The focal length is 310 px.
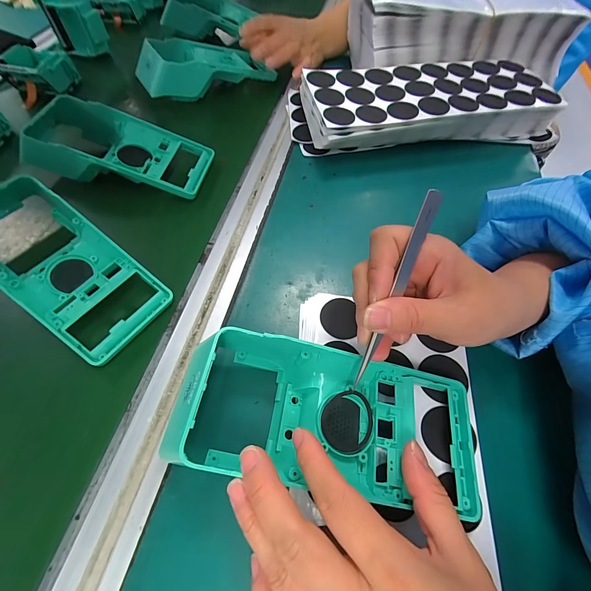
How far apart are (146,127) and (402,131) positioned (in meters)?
0.29

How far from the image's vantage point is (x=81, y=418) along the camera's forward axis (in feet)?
1.43

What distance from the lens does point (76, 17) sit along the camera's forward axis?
0.46m

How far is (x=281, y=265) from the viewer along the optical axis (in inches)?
11.36

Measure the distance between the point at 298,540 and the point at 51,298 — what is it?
251 millimetres

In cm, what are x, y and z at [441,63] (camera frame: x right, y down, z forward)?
(19.3, -30.6, 41.0)

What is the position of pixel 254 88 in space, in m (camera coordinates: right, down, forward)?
(-0.063, -0.316, 0.475)

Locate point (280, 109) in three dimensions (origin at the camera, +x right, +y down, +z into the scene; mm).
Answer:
(-21, -261, 436)

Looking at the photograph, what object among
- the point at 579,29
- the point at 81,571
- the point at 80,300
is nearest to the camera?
the point at 81,571

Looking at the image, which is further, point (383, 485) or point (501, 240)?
point (501, 240)

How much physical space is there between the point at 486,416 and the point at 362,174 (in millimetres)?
277

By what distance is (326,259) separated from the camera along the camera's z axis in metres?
0.29

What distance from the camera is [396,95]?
14.68 inches

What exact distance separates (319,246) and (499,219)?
14.9 cm

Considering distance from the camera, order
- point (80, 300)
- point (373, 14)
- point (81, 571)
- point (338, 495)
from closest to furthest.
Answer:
point (338, 495) → point (81, 571) → point (80, 300) → point (373, 14)

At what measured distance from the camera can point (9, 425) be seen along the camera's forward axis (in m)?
0.40

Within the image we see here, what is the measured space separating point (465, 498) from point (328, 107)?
14.70 inches

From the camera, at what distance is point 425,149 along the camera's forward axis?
392 mm

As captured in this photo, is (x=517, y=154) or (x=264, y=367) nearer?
(x=264, y=367)

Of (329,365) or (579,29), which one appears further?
(579,29)

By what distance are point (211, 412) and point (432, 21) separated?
0.52 metres

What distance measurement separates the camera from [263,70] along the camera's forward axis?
0.46 metres

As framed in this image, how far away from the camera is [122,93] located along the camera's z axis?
0.49m
